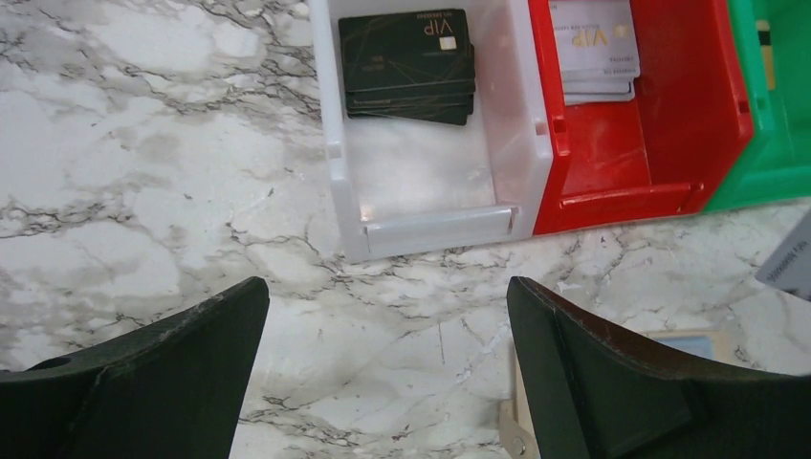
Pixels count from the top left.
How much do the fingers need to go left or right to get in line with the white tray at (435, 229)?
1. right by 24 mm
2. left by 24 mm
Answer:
1. right by 24 mm
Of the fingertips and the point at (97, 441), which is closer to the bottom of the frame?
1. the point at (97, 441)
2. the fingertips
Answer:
1. the point at (97, 441)
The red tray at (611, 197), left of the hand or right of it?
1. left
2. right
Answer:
2. right
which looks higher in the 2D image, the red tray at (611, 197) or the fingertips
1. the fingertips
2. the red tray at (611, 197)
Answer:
2. the red tray at (611, 197)
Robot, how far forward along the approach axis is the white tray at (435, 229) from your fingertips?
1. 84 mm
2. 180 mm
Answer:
1. 84 mm
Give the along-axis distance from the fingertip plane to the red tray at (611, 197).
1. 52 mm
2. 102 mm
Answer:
2. 102 mm
